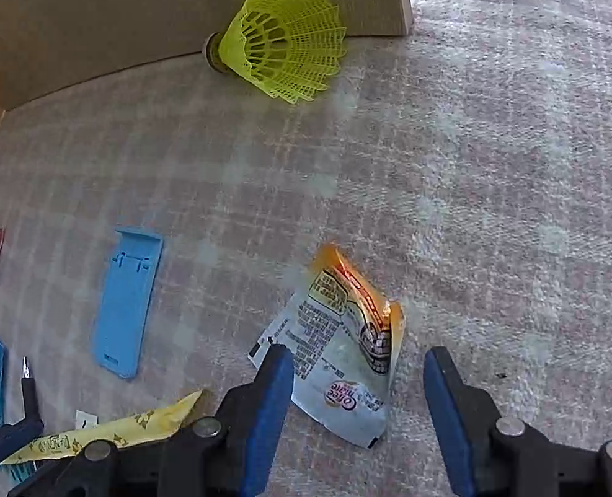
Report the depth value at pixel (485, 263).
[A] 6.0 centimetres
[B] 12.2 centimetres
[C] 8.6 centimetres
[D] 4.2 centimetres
B
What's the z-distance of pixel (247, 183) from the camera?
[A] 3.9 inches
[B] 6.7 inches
B
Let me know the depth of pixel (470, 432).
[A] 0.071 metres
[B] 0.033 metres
A
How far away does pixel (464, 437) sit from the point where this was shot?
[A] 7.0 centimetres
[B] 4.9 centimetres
A
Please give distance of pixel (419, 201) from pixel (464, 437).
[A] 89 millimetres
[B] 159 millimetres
A
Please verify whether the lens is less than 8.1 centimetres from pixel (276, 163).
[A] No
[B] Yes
A
